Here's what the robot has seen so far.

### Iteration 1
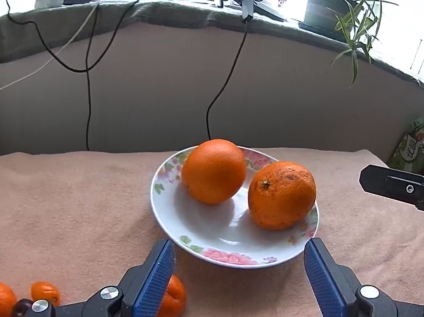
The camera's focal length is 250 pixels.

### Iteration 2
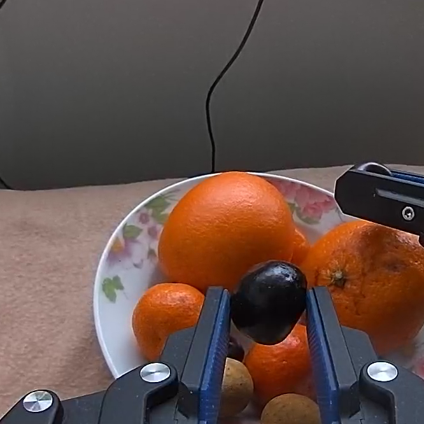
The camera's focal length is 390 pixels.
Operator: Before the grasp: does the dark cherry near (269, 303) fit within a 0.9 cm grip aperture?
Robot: No

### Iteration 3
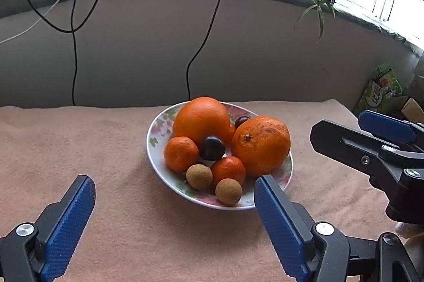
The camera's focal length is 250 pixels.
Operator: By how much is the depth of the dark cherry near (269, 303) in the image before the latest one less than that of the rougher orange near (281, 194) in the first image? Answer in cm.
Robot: 11.9 cm
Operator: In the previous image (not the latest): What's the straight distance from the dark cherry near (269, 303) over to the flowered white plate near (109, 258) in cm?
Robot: Approximately 10.3 cm
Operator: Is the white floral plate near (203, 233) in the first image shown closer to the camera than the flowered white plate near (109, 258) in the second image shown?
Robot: No
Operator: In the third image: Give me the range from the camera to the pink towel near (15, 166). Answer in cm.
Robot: Approximately 25.5 cm
